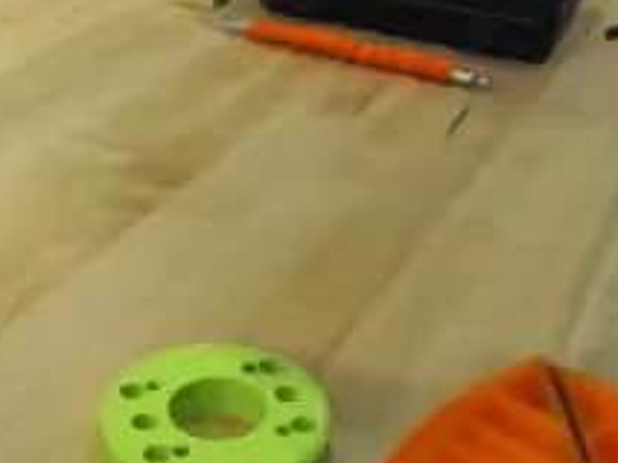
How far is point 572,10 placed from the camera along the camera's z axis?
85.7 cm

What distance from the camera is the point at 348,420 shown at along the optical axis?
43.4cm

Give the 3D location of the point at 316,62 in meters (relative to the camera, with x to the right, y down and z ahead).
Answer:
(0.005, -0.119, 0.771)

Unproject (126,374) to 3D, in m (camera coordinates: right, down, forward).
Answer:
(-0.073, 0.057, 0.418)

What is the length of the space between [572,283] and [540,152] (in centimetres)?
14.9

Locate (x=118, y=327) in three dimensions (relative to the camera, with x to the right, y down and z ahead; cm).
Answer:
(-8.7, 4.4, 48.0)

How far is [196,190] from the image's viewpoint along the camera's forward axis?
597 millimetres

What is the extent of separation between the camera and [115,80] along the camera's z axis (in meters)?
0.722

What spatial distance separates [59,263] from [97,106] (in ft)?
0.614

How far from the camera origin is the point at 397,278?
53.3 centimetres

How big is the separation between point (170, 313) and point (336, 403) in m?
0.097

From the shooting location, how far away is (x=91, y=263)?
20.65 inches

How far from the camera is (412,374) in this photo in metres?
0.465

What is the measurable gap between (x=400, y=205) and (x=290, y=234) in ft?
0.241

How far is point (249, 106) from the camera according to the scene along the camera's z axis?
27.54 inches

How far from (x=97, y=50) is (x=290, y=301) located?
0.335 m

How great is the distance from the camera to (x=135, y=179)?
0.603m
